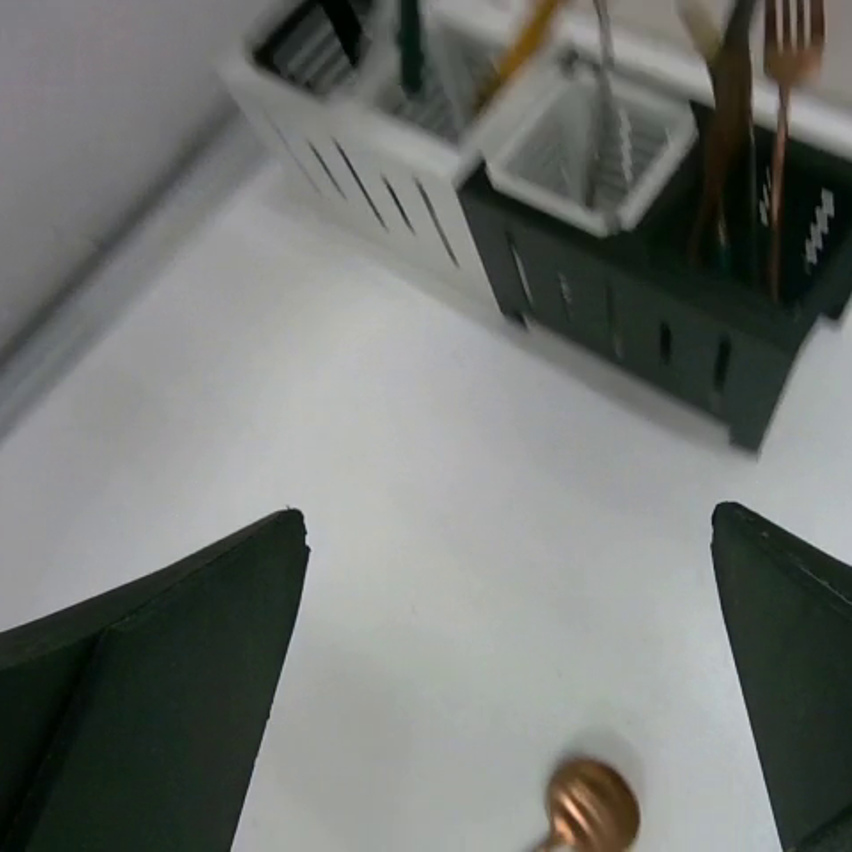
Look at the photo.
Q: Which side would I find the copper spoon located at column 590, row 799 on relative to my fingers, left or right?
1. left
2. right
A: 2.
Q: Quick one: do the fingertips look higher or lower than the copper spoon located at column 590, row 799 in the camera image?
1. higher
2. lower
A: 1.
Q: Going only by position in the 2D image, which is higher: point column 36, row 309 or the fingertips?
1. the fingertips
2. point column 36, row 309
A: 2.
